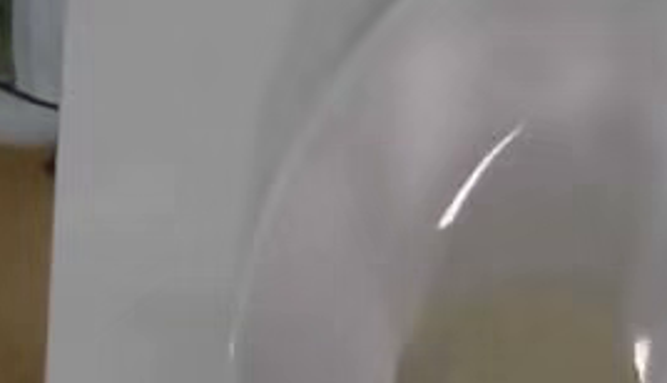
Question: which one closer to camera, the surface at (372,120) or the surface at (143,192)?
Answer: surface at (372,120)

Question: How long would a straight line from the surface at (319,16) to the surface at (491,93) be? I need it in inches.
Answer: 2.4

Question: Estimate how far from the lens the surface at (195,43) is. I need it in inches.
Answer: 10.7

